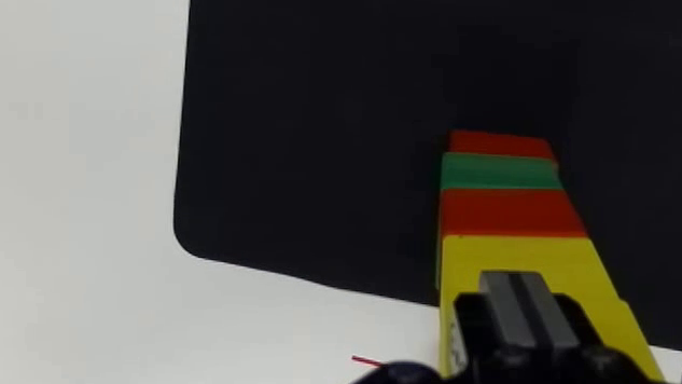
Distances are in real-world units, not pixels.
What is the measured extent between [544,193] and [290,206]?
0.172m

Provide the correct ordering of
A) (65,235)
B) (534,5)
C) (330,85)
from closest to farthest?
(534,5) < (330,85) < (65,235)

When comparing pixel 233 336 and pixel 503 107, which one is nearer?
pixel 503 107

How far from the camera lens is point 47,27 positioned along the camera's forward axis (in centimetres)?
42.9

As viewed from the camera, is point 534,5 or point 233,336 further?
point 233,336

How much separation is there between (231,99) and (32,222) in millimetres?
144

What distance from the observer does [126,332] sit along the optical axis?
1.575 feet

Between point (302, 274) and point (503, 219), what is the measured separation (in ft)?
0.646

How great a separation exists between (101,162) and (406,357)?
0.206 m

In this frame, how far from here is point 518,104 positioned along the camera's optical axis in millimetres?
403

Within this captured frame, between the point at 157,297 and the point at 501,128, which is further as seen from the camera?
the point at 157,297

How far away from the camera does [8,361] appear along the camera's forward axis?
498 millimetres

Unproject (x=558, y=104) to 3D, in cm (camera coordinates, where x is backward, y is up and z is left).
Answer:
(-40.0, 4.5, -11.1)

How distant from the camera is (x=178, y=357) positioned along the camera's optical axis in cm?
48.0

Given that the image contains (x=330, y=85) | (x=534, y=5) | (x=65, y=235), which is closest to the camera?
(x=534, y=5)

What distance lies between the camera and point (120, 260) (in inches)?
18.33

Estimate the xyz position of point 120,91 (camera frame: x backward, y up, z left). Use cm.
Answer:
(-43.4, 5.4, 11.8)

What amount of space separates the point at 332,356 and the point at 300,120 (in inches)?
5.68

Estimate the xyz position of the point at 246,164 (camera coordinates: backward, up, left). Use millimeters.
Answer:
(-434, 15, 51)

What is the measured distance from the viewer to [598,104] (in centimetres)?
39.7

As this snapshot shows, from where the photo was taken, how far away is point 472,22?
0.394m

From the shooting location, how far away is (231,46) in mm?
415

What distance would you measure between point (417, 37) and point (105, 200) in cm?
19.9
